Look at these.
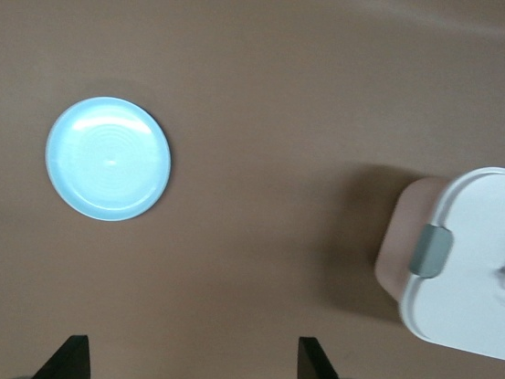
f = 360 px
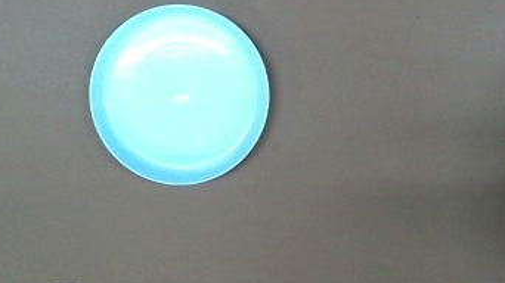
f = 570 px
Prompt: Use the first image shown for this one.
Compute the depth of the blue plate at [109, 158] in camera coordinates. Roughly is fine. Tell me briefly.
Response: The camera is 55 cm from the blue plate at [109, 158].

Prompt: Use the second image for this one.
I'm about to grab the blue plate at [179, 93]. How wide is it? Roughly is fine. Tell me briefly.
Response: Roughly 19 cm.

